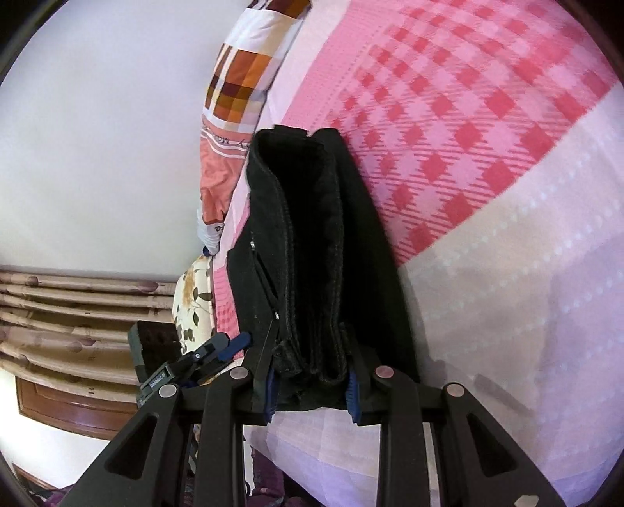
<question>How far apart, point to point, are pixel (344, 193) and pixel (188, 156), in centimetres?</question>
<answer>70.7 centimetres</answer>
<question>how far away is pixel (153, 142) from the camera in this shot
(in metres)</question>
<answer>0.544 metres</answer>
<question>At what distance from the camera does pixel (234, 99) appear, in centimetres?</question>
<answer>38.8 centimetres</answer>
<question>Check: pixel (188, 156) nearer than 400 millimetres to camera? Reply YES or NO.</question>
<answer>NO</answer>
